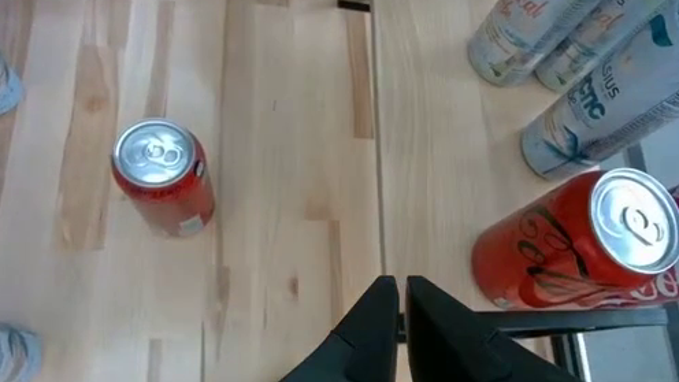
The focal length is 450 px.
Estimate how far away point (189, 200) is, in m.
0.345
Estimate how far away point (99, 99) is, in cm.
43.9
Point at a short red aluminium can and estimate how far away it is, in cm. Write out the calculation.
Position in the image: (158, 156)
Endpoints: (134, 202), (202, 149)
Size in pixels = √((202 - 134)² + (202 - 149)²) = 86 px
Real size ≈ 6.1 cm
Distance = focal length · real size / size in pixels = 450 · 6.1 / 86 = 31.9 cm
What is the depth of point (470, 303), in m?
0.311
